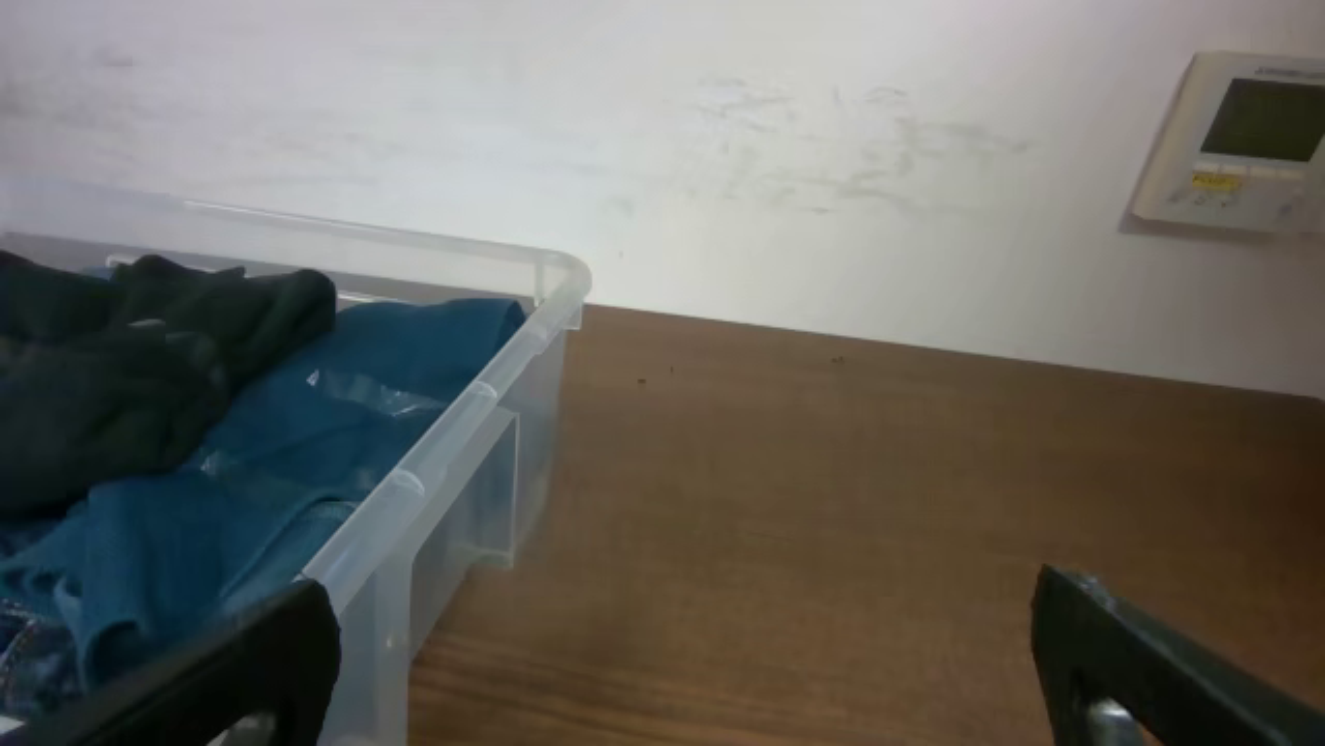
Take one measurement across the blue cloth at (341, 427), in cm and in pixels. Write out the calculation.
True size: about 20.1 cm
Edges: (65, 625), (515, 304)
Size in pixels = sqrt((515 - 65)^2 + (625 - 304)^2) = 553 px
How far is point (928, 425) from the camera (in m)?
0.505
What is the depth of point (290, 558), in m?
0.208
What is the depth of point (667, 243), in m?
0.613
